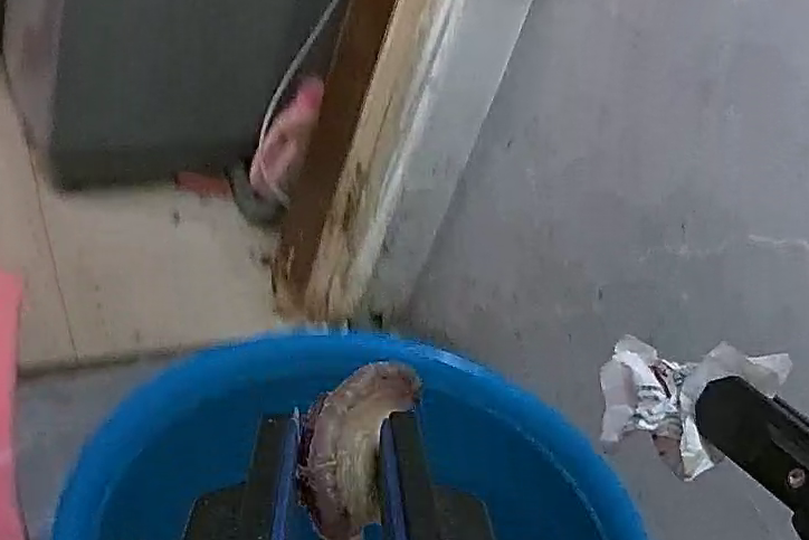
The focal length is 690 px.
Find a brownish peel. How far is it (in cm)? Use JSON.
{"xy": [355, 446], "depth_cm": 11.0}
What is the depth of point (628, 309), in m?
0.685
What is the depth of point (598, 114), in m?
0.699
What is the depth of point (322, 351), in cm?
36.1
